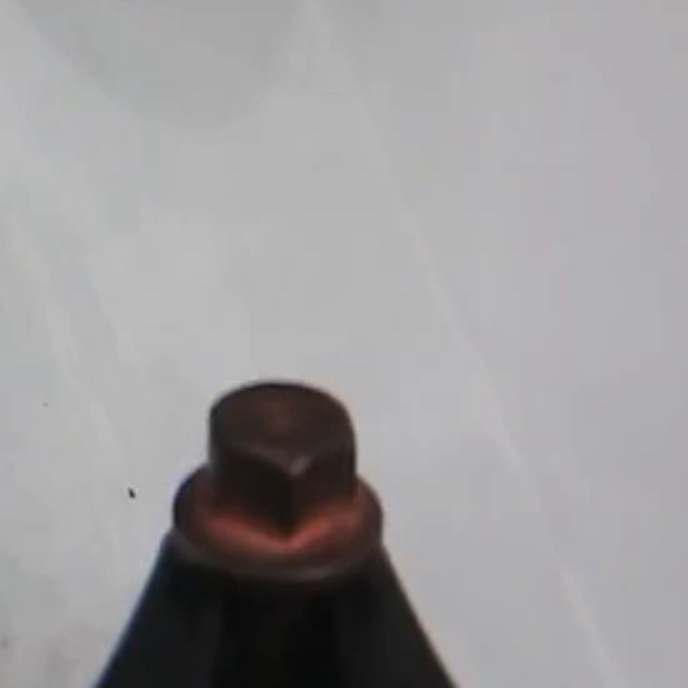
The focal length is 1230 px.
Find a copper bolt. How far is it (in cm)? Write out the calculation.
Location: (278, 506)
Edge pixels: (276, 384), (276, 579)
Size in pixels = 579 − 384 = 195 px
Actual size ≈ 1.5 cm
Distance from the camera = focal length × actual size ÷ size in pixels = 1230 × 1.5 ÷ 195 = 9.5 cm
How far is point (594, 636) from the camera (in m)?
0.613
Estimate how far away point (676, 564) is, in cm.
58.5
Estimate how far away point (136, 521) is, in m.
0.456
